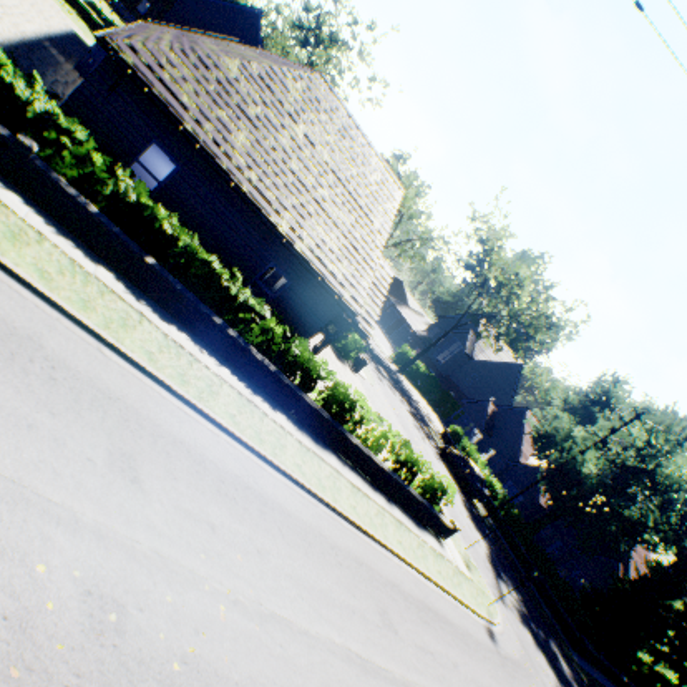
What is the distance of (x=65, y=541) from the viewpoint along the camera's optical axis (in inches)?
249

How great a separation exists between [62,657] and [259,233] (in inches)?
527

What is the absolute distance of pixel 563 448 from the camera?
39.6 metres

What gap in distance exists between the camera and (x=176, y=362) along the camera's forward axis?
12.3 meters

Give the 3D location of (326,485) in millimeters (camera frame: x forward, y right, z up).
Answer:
(15128, -528, -4123)

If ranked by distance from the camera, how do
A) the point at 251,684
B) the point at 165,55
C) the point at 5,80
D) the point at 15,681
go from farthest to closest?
the point at 165,55 → the point at 5,80 → the point at 251,684 → the point at 15,681

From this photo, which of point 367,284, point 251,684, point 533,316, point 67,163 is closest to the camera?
point 251,684

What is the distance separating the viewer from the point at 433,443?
135ft

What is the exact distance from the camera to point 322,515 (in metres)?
13.8

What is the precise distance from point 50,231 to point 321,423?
9784mm

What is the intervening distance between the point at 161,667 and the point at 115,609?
0.93 m

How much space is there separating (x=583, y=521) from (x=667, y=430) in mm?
8418

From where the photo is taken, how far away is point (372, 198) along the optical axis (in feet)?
68.8

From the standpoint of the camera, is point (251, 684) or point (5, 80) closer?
point (251, 684)

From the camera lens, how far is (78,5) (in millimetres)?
36351

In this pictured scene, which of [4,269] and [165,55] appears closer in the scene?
[4,269]

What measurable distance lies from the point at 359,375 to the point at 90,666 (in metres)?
28.1

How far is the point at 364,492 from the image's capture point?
17.8m

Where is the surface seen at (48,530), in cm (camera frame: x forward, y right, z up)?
(623, -366, -232)

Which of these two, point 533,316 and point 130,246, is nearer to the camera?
point 130,246

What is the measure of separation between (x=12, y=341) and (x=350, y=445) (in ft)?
39.9

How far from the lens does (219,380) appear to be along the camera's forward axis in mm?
13746

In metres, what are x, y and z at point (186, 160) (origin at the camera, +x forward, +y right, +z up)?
(15.18, -4.51, 5.21)
